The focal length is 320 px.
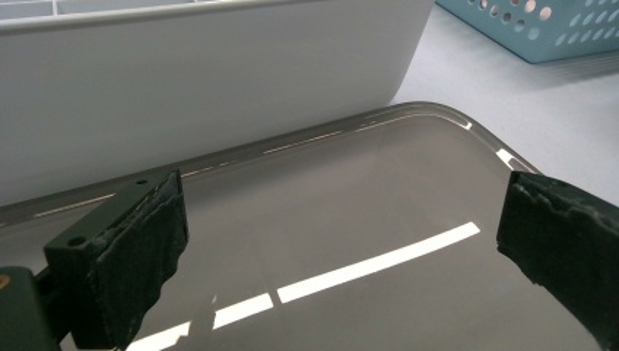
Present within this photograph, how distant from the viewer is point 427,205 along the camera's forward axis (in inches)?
6.13

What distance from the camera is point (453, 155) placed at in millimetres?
181

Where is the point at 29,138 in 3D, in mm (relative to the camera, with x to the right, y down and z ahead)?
(-100, -13, 113)

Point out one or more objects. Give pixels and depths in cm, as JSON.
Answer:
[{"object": "shiny tray", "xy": [351, 192], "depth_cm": 15.7}]

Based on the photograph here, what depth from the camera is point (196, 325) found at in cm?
11.1

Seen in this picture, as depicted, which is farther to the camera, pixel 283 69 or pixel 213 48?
pixel 283 69

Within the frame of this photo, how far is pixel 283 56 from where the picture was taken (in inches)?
5.32

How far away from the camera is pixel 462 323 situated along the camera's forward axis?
0.119 meters

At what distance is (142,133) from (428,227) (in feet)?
0.436

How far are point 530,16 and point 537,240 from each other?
0.869 ft

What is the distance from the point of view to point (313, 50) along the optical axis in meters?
0.140

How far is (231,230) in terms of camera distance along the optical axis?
0.137 metres

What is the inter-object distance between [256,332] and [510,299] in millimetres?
101

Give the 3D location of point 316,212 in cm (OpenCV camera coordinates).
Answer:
(0.3, 1.7, 14.7)

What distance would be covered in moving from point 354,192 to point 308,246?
0.038 m

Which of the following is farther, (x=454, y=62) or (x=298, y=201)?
(x=454, y=62)

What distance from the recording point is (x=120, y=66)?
0.357ft
